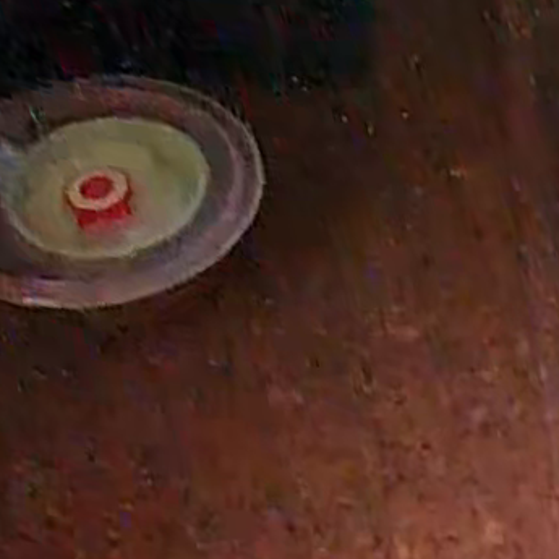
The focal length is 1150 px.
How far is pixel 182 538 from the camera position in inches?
19.16

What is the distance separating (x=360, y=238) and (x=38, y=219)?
147mm

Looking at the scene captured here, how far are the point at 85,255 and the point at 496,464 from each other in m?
0.198

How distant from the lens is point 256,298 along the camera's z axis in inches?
20.52

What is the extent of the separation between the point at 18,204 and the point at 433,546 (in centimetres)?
23.6

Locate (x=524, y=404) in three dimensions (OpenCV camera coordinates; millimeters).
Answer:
(110, 56, 506)

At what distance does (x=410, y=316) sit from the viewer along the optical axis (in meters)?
0.543

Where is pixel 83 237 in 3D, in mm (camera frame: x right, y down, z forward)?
(-83, -18, 499)

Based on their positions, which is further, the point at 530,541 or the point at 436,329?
the point at 436,329

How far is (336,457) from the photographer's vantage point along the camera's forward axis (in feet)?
1.667

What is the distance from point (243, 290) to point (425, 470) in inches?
4.48

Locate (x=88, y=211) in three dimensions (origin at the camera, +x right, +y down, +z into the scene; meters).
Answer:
(-0.082, -0.029, 0.508)

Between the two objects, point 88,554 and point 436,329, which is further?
point 436,329

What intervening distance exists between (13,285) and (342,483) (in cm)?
16.3

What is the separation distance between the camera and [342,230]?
54.8 cm

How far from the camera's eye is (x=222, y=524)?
0.491m

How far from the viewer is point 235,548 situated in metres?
0.482

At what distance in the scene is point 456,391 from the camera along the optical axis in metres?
0.522

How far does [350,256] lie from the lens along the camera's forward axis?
550mm

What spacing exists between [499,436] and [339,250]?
0.120 meters
